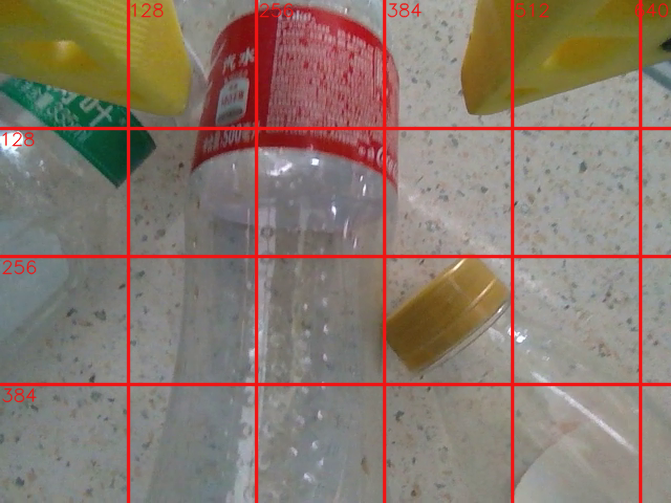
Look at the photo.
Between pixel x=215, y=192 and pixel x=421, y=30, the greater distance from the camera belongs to pixel x=421, y=30.
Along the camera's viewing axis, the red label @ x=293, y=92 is ten centimetres out.
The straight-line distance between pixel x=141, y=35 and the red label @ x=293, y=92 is four centimetres.
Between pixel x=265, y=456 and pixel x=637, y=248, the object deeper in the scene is pixel x=637, y=248.
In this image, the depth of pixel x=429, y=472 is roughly fourteen centimetres.
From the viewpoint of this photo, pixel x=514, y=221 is seventeen centimetres away.
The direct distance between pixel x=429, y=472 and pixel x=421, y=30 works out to eighteen centimetres.
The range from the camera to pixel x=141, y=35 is seven centimetres.
